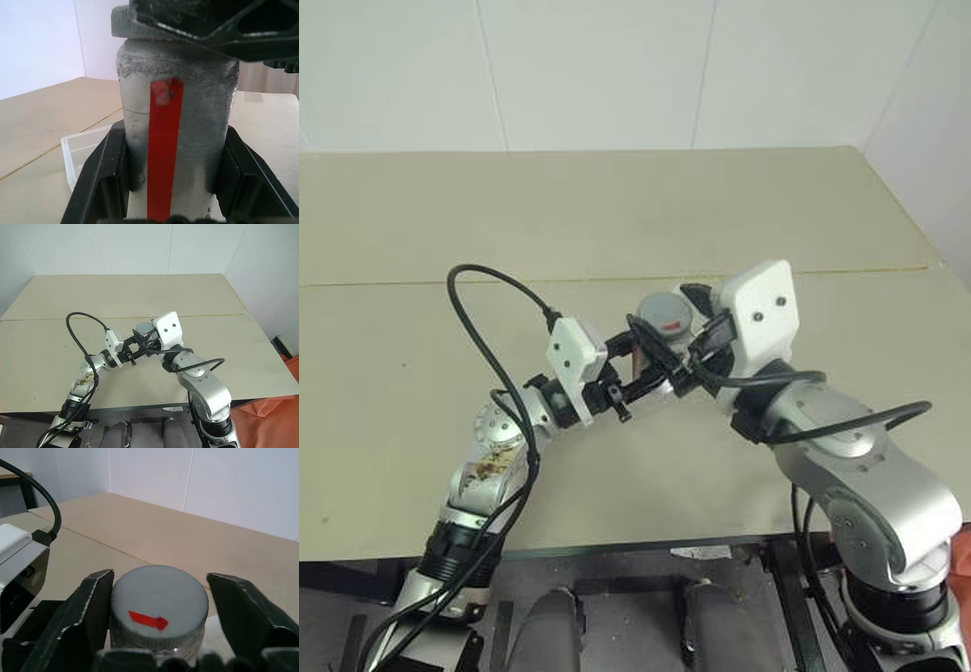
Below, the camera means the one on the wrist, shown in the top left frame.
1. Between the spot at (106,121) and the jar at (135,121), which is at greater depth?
spot at (106,121)
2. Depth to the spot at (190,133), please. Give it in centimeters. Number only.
6.0
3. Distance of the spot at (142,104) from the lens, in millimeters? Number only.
60
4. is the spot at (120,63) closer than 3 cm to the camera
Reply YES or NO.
NO
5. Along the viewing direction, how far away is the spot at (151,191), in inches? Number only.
2.7
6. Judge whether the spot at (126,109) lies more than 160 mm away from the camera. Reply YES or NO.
NO
